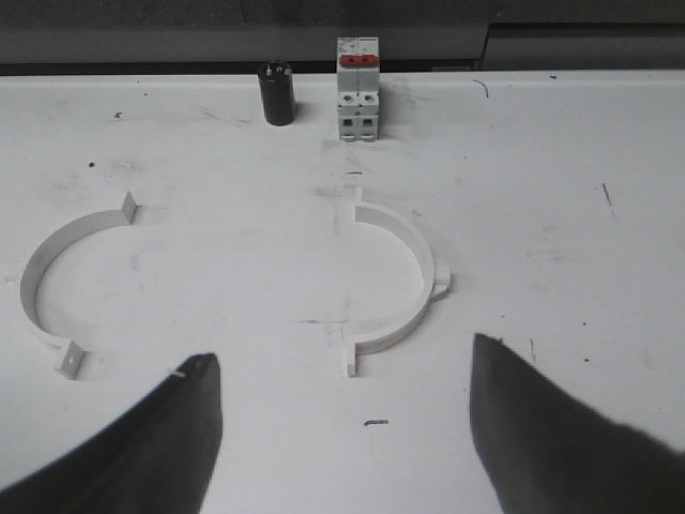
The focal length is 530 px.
How big is the gap between the gripper tips and the dark cylinder at (x=274, y=74)?
a: 96 millimeters
b: 48 millimeters
c: 194 millimeters
d: 389 millimeters
-> d: 389 millimeters
In the direction the gripper is pointing, how far off is the white breaker at (x=358, y=53)?
a: 195 millimeters
b: 368 millimeters
-> b: 368 millimeters
Point the gripper at the white breaker at (x=358, y=53): going by the camera picture, up or down?
a: down
b: up
-> b: up
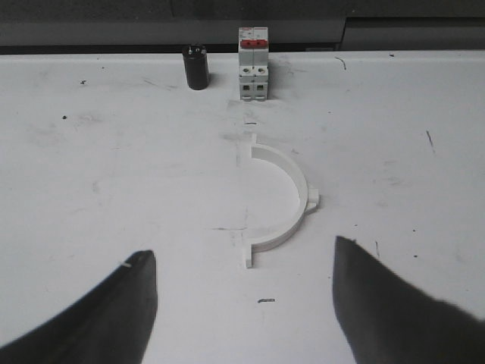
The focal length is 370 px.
How big is the gap between the gripper tips and the dark cylinder at (x=194, y=53)?
a: 627 millimeters
b: 241 millimeters
c: 149 millimeters
d: 389 millimeters
-> d: 389 millimeters
In the direction the gripper is pointing, how far off is the white breaker at (x=253, y=38)?
a: 98 millimeters
b: 190 millimeters
c: 370 millimeters
-> c: 370 millimeters
Point the gripper at the white breaker at (x=253, y=38): going by the camera picture, up or down?
a: down
b: up
-> b: up
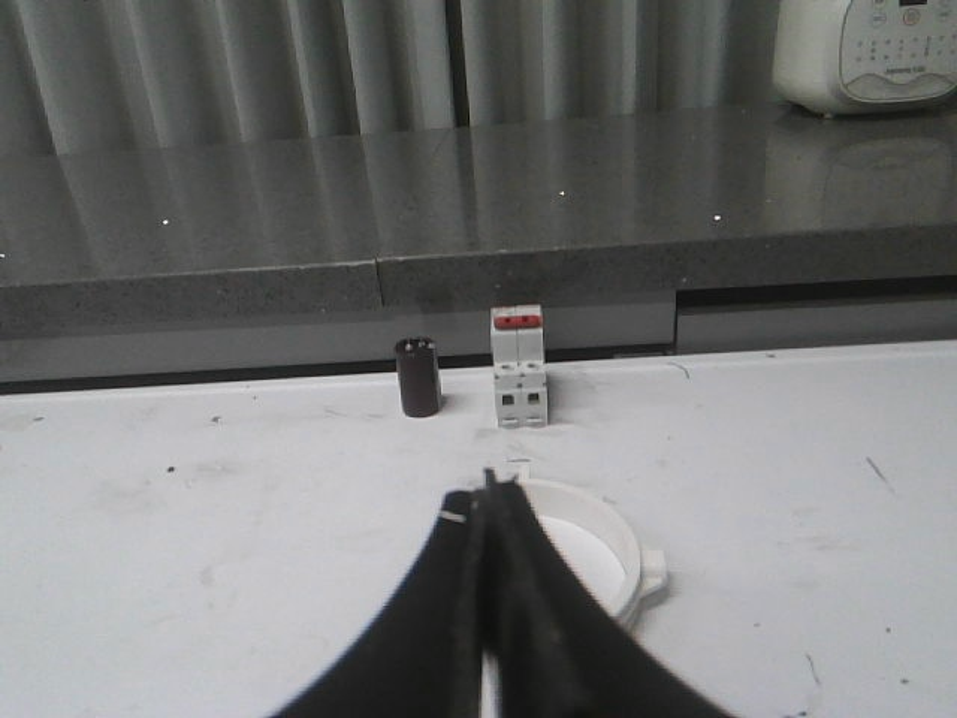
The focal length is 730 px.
How big is the gap between the gripper tips and the dark cylinder at (x=416, y=359)?
a: 212 millimeters
b: 114 millimeters
c: 397 millimeters
d: 742 millimeters
-> c: 397 millimeters
In the direction the gripper is pointing, how far off is the white breaker at (x=516, y=325)?
a: 801 millimeters
b: 169 millimeters
c: 368 millimeters
-> c: 368 millimeters
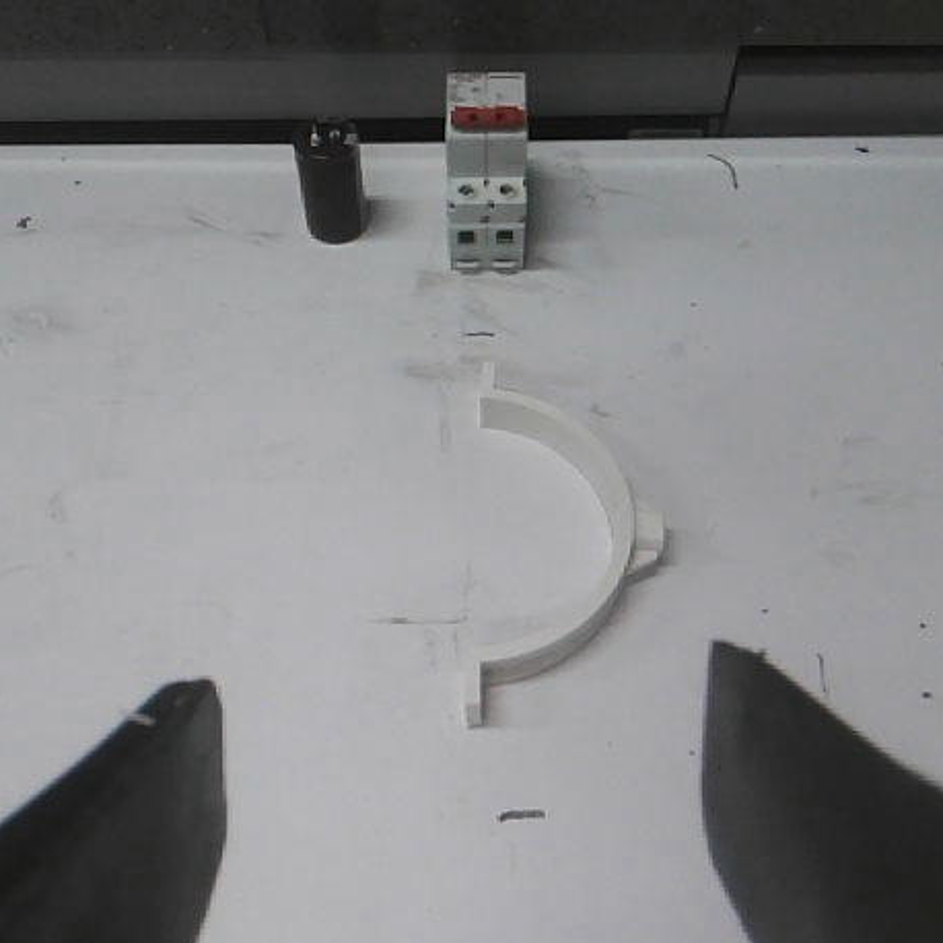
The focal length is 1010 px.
How big is the gap between the gripper tips and the white breaker at (x=486, y=101)?
a: 374 millimeters
b: 238 millimeters
-> a: 374 millimeters
In the direction the gripper is pointing, how far off is the dark cylinder at (x=326, y=145)?
a: 730 millimeters
b: 380 millimeters
-> b: 380 millimeters
